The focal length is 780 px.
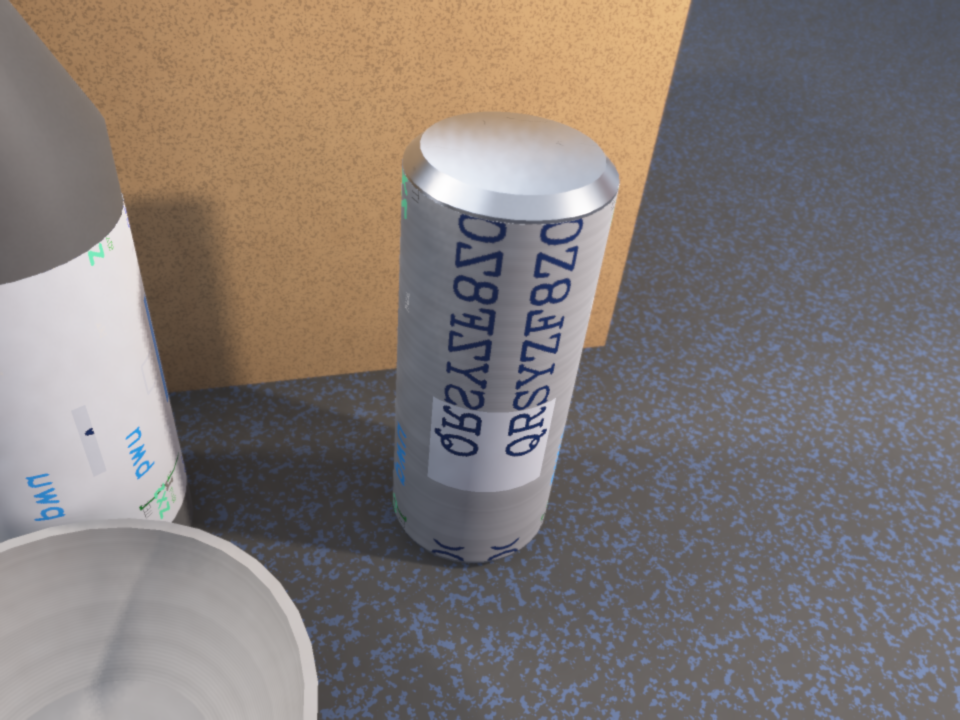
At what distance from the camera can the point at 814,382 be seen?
1.127ft

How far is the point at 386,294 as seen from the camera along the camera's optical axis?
0.983ft

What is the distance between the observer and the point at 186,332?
0.287 metres

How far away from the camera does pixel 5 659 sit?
201mm

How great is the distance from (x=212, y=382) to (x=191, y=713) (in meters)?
0.134

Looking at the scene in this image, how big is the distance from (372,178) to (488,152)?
0.092 meters

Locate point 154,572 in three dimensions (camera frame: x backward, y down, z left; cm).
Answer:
(-21.1, 5.8, 8.8)

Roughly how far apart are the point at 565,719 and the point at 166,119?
0.212 m

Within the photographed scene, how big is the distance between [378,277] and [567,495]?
10.7 centimetres

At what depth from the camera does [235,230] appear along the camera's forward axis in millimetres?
266

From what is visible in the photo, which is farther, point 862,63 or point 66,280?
point 862,63

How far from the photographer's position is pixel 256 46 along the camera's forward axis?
22.9 cm

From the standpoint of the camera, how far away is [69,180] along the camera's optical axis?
0.529 feet

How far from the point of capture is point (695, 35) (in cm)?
72.1

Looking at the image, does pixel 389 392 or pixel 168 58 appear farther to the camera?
pixel 389 392

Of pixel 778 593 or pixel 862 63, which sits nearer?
pixel 778 593

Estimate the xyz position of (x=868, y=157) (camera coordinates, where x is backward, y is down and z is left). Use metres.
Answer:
(-0.540, -0.141, -0.270)
